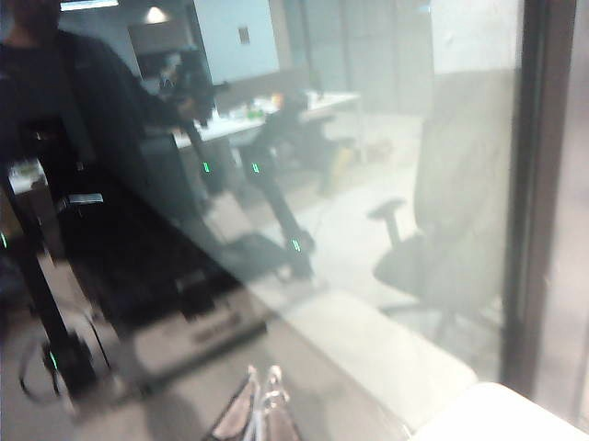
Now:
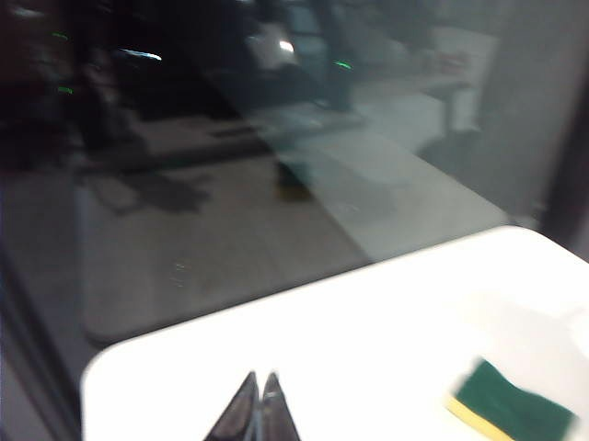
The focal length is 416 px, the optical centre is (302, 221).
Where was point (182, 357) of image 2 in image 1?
out of view
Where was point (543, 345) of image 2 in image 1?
out of view
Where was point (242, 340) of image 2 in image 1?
out of view
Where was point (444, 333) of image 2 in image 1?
out of view
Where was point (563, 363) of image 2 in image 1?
out of view
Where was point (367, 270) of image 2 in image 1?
out of view
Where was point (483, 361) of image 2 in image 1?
out of view
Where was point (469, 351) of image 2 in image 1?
out of view
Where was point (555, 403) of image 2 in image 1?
out of view
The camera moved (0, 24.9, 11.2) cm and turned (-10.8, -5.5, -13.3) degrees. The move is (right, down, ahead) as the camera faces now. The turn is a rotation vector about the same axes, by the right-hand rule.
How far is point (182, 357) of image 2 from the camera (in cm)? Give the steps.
In image 1: out of view, so can't triangulate
Depth by eye ~ 49.9 cm
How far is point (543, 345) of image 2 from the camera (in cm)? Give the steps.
In image 1: out of view, so can't triangulate
Depth by eye ~ 51.2 cm
